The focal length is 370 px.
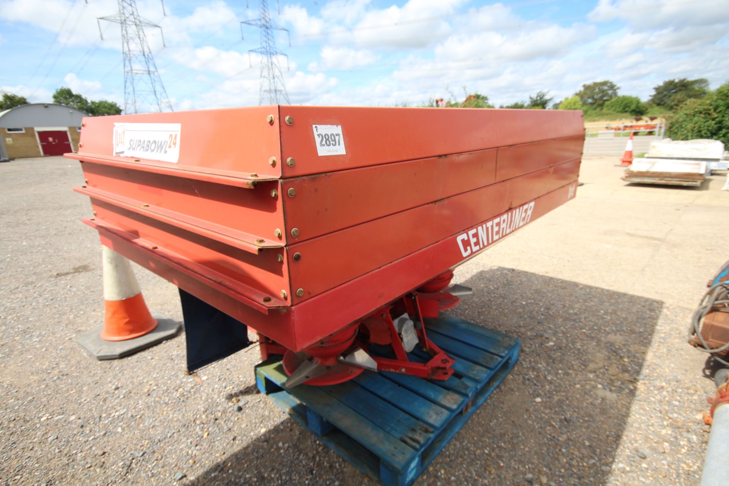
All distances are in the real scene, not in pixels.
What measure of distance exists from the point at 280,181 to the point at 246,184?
12 centimetres

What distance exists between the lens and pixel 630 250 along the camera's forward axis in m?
5.54

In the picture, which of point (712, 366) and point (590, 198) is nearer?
point (712, 366)

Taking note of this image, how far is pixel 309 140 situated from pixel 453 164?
0.94 m

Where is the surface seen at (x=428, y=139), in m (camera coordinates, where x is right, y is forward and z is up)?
(0.30, 1.72, 0.49)

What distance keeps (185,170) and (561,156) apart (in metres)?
2.88

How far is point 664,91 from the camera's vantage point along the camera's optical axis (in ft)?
137

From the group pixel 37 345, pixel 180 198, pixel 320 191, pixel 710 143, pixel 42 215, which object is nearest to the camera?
pixel 320 191

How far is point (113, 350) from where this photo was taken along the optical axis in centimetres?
323

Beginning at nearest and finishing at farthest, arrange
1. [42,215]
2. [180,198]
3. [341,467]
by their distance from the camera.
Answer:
[180,198], [341,467], [42,215]

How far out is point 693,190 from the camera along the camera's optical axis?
30.4 feet

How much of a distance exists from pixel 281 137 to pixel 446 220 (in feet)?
3.54

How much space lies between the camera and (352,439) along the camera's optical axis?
7.19ft

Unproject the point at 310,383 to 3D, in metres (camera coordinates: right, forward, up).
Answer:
(-0.33, 2.21, -0.85)

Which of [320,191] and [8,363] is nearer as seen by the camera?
[320,191]

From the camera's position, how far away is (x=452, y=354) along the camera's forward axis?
2.82 m

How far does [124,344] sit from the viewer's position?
3328 mm

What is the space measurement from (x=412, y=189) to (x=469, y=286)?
318 centimetres

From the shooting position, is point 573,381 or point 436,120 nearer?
point 436,120

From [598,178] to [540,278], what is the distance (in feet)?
28.5

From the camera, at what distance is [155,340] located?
343 centimetres

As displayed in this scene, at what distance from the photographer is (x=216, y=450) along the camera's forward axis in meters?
2.27

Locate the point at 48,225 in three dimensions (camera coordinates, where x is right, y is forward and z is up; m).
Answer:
(-6.45, 7.46, 0.36)
